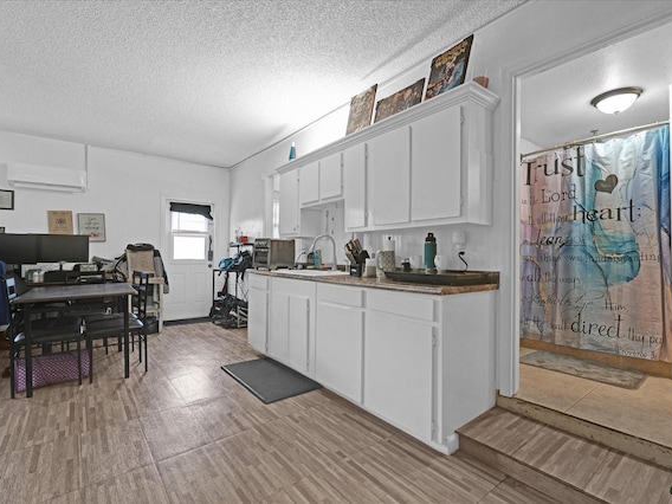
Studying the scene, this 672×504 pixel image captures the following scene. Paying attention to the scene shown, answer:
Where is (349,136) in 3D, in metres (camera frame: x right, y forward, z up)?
(0.13, 3.18, 1.07)

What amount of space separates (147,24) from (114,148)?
147 inches

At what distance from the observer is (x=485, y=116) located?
237 cm

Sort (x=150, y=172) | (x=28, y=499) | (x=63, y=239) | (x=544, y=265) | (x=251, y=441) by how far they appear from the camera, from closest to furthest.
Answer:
(x=28, y=499)
(x=251, y=441)
(x=544, y=265)
(x=63, y=239)
(x=150, y=172)

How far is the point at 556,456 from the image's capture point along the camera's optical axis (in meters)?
1.78

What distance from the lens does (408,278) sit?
7.74 feet

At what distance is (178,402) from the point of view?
2721 millimetres

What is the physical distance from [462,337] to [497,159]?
4.17 ft

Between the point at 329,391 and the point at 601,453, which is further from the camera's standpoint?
the point at 329,391

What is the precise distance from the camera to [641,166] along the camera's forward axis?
2.72 metres

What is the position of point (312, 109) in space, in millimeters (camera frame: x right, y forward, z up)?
(-264, 4034, 1670)

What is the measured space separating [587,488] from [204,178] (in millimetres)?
6617

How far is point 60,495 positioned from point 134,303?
385 centimetres

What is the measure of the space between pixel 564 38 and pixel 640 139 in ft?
4.43

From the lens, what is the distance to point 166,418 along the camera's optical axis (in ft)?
8.12

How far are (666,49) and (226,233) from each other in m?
6.34

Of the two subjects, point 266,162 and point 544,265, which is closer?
point 544,265

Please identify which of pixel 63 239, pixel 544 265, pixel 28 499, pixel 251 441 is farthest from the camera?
pixel 63 239

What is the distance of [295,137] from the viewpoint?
15.6 feet

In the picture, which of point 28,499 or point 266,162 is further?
point 266,162

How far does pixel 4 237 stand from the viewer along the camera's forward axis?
4.42 m

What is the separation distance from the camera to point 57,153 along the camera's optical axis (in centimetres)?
524

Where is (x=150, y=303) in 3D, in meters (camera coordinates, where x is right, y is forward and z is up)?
(-2.81, 5.33, -0.78)
